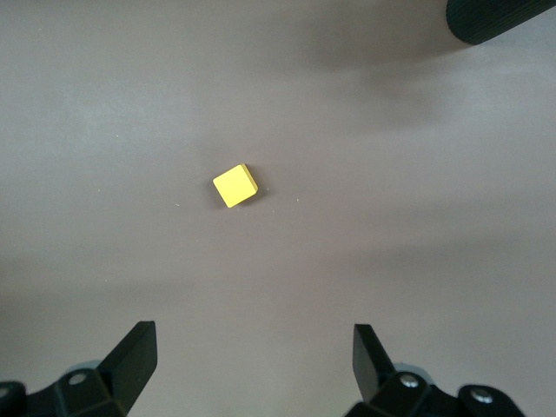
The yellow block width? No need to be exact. About 0.05 metres
